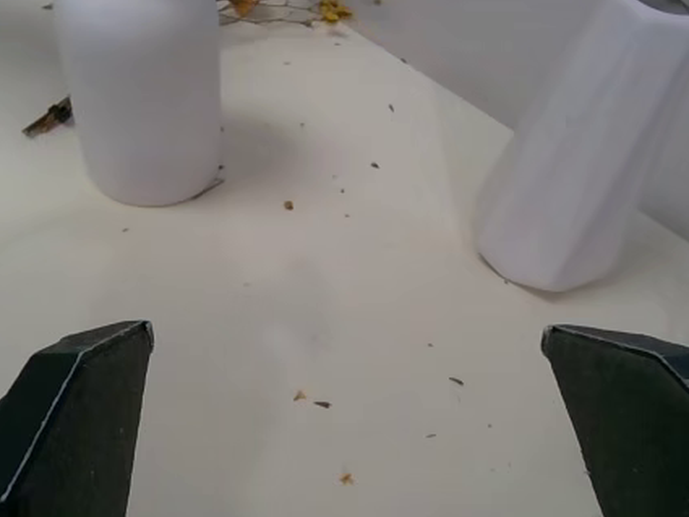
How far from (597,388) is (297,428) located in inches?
7.74

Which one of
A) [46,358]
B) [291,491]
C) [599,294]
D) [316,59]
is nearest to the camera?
[46,358]

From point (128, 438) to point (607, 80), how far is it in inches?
9.93

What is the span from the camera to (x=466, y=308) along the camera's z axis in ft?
1.099

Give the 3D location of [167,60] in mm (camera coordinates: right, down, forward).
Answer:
(-79, -89, 285)

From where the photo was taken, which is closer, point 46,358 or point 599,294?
point 46,358

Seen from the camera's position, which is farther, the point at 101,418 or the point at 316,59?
the point at 316,59

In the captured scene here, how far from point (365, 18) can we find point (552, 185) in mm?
293

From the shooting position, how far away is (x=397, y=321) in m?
0.322

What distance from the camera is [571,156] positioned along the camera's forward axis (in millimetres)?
295

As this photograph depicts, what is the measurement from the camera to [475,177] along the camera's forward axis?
40.9cm

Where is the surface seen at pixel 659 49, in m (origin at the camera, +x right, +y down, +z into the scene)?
(0.123, -0.082, 0.261)

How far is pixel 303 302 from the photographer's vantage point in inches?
12.55

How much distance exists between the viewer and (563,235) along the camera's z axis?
12.48 inches

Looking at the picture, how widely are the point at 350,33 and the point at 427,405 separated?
31.8cm

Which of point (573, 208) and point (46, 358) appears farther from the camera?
point (573, 208)

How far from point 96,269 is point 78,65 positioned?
96 millimetres

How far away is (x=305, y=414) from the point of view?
0.910ft

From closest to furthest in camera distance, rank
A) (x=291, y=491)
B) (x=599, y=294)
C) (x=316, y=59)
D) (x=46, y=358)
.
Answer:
(x=46, y=358) → (x=291, y=491) → (x=599, y=294) → (x=316, y=59)

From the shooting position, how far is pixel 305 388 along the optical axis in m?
0.286

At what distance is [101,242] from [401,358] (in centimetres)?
16.2

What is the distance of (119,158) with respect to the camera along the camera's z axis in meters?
0.315

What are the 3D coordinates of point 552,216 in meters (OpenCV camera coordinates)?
(0.099, -0.020, 0.314)
